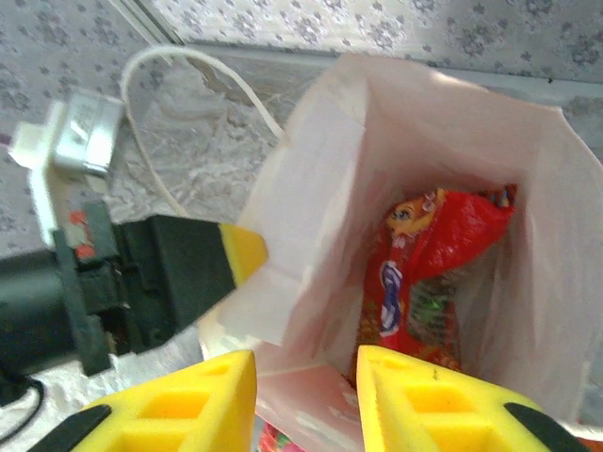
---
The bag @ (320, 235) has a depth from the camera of 228 millimetres.
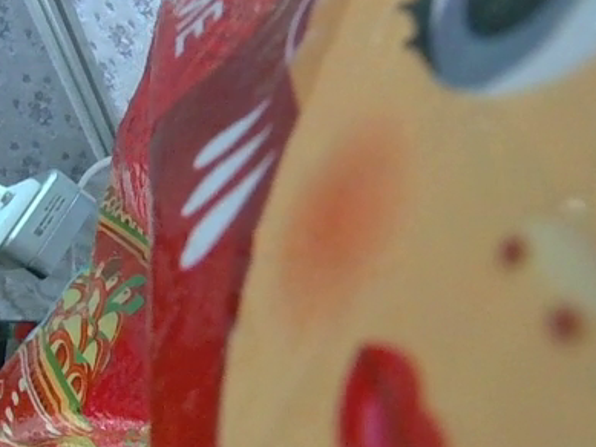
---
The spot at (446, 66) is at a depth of 61 millimetres.
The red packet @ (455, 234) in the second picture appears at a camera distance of 56 millimetres.
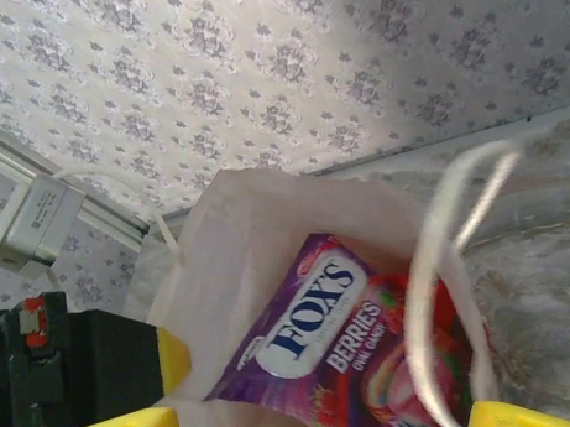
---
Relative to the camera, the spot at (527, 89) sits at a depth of 500 millimetres.
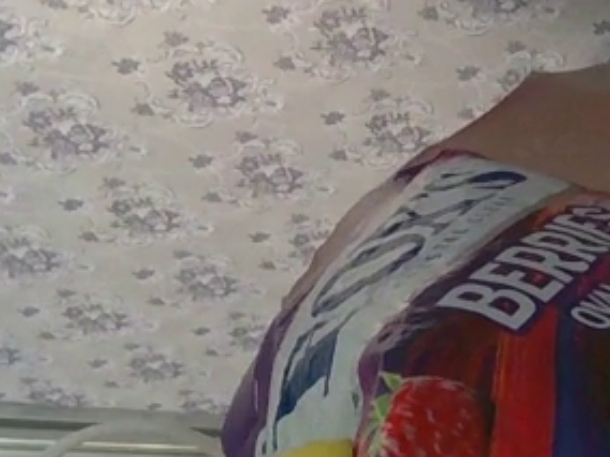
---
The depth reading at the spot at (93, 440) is 723 millimetres.
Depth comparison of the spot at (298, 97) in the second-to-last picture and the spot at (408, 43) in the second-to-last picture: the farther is the spot at (298, 97) in the second-to-last picture.
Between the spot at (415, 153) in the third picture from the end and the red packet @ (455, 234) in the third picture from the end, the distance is 10 millimetres.
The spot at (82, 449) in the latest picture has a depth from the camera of 723 millimetres.
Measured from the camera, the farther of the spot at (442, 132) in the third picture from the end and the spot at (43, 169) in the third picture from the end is the spot at (43, 169) in the third picture from the end.
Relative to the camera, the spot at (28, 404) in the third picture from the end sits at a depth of 143 millimetres.
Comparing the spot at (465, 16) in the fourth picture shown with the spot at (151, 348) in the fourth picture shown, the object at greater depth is the spot at (151, 348) in the fourth picture shown.
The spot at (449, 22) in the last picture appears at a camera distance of 473 millimetres.
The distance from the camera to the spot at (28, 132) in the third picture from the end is 751 millimetres.
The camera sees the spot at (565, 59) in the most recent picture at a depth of 508 millimetres.
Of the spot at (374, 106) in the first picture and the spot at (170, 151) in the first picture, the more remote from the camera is the spot at (170, 151) in the first picture.
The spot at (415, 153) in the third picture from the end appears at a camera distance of 60 millimetres.
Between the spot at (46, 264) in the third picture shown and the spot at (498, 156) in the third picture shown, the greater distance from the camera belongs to the spot at (498, 156) in the third picture shown.
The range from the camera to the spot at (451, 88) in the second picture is 60 millimetres.
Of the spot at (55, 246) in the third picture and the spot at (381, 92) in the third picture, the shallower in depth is the spot at (55, 246) in the third picture.
